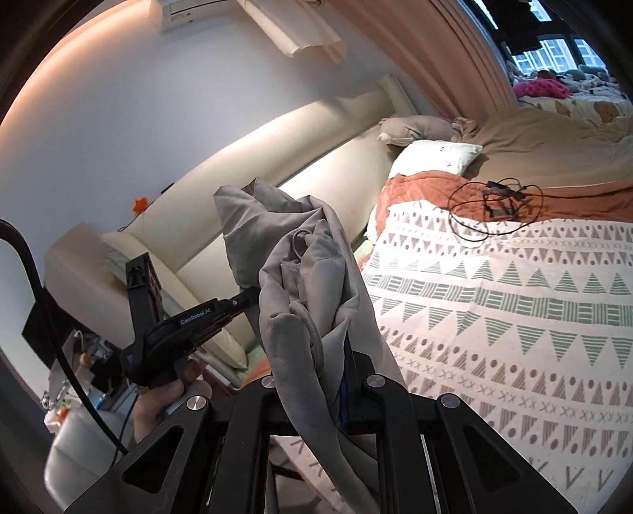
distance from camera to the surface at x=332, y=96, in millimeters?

1092 mm

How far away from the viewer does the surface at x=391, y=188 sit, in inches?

36.7 in

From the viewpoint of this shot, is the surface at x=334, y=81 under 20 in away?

nope

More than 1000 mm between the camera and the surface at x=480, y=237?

nope

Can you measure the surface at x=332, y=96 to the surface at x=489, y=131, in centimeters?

85.1 cm

